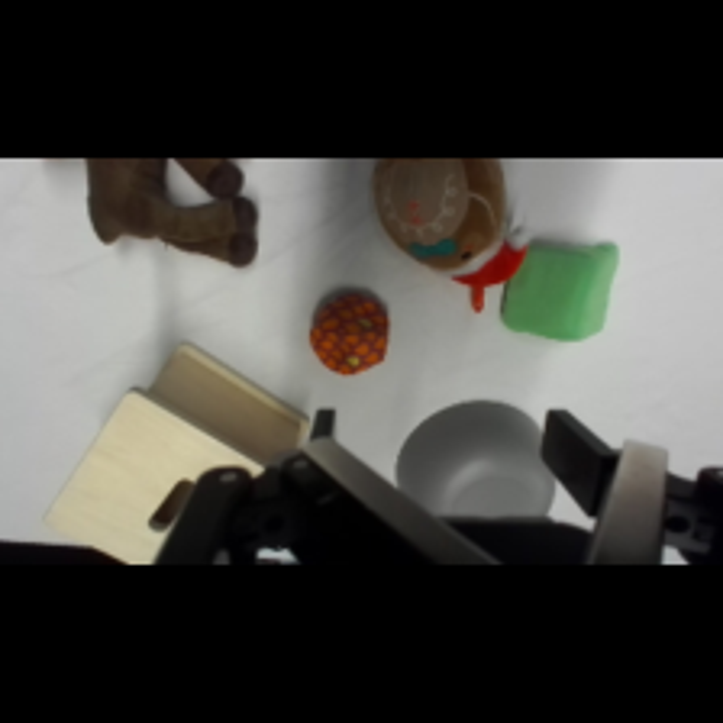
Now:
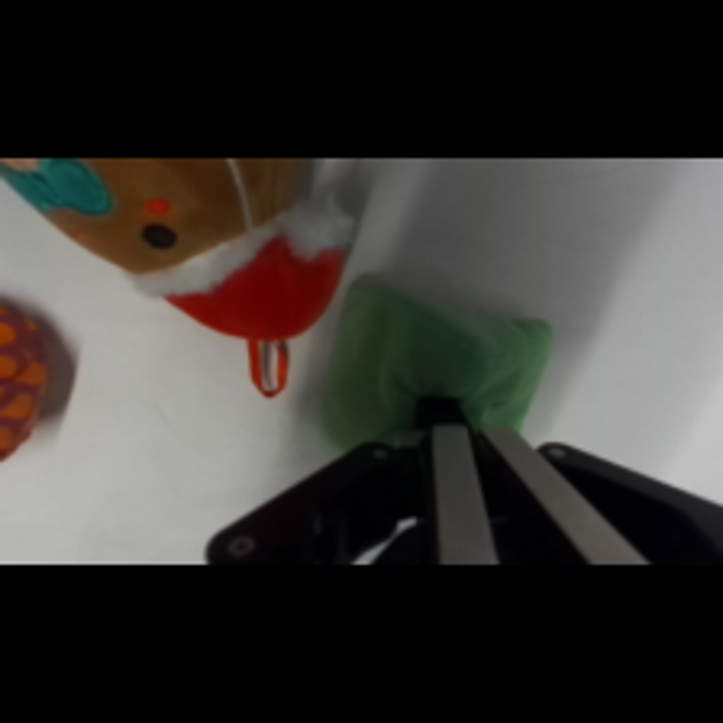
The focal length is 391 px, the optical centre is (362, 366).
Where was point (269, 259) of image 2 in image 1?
[502, 252]
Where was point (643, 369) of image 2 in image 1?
[677, 253]
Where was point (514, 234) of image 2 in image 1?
[593, 200]
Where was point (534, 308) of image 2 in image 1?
[608, 235]
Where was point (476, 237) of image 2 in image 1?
[572, 207]
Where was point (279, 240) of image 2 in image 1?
[505, 244]
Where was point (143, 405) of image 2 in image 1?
[418, 330]
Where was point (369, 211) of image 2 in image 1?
[516, 209]
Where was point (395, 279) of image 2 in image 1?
[532, 239]
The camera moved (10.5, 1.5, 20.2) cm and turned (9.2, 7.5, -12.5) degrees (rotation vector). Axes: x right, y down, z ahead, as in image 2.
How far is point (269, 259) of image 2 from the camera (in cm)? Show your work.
In image 1: (502, 252)
Lens distortion: small
With the camera's turn undone = (502, 252) rotated by (-9.2, -7.5, 12.5) degrees = (457, 345)
Shift in x = 457 - 269 = 188 px
Pixels from centre = 457 - 362 = 95 px
Depth = (focal length * move right - pixels from centre * move ahead) / shift = (391 * 10.5 - 95 * 20.2) / 188 = (4105.5 - 1919) / 188 = 2186.5 / 188 = 11.6 cm
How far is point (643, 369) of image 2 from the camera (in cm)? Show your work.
In image 1: (677, 253)
Lens distortion: small
With the camera's turn undone = (677, 253) rotated by (-9.2, -7.5, 12.5) degrees = (604, 382)
Shift in x = 604 - 643 = -39 px
Pixels from centre = 604 - 362 = 242 px
Depth = (focal length * move right - pixels from centre * move ahead) / shift = (391 * 10.5 - 242 * 20.2) / (-39) = (4105.5 - 4888.4) / (-39) = -782.9 / (-39) = 20.1 cm
